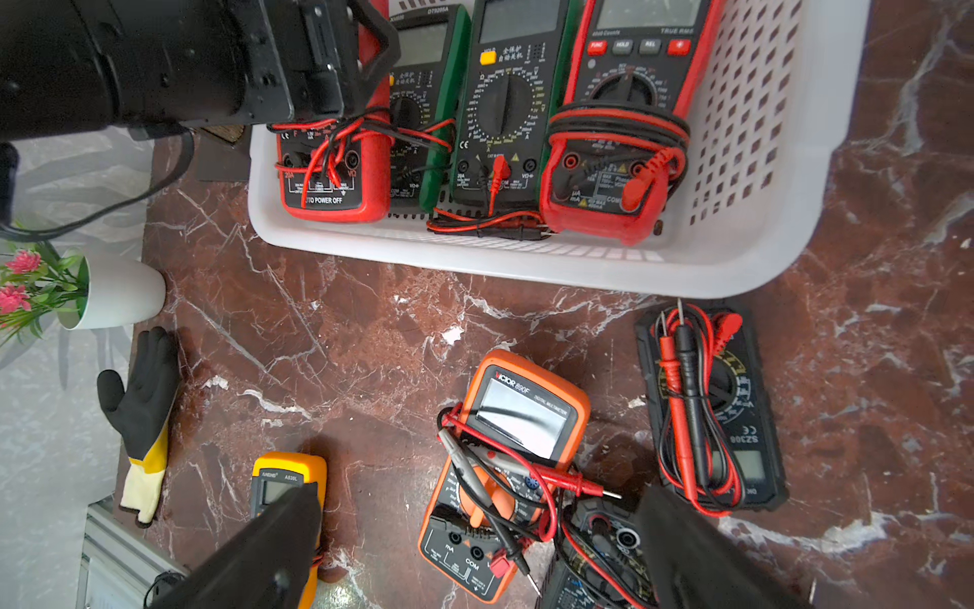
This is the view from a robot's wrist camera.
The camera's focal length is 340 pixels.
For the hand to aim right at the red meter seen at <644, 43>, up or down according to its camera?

up

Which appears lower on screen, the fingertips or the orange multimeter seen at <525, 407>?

the fingertips

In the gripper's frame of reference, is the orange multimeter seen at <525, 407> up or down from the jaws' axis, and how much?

down 7.4 cm

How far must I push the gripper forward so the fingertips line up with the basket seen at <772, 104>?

~12.4 cm

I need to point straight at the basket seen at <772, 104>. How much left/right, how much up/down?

right 14.0 cm, up 9.5 cm

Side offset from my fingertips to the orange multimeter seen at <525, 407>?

right 3.3 cm

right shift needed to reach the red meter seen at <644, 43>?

yes

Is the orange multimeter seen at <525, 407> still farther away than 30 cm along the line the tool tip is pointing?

no

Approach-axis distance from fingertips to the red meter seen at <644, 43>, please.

~18.7 cm

